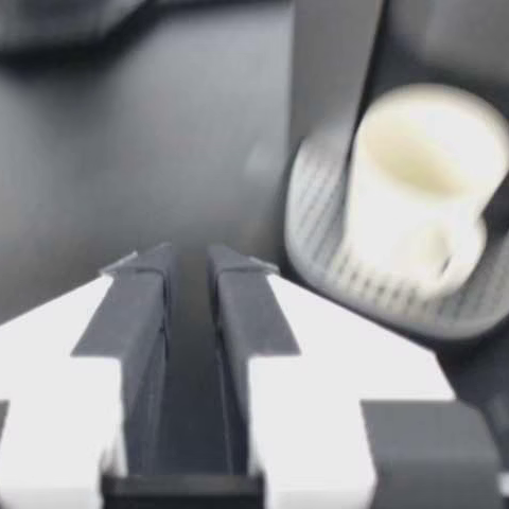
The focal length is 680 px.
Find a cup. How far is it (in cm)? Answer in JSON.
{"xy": [422, 180], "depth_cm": 40.2}
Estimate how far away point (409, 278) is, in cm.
40.6
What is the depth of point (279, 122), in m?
0.55
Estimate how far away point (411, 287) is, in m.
0.41
